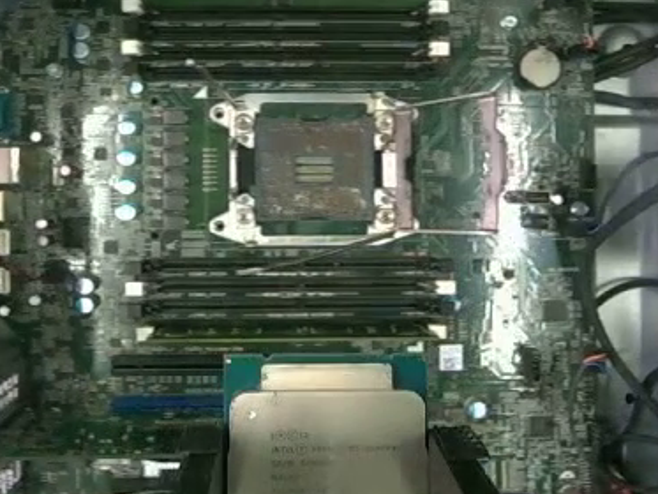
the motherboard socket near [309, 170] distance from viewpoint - 13.6 inches
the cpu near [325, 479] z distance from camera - 6.0 inches
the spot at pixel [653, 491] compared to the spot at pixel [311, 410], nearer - the spot at pixel [311, 410]
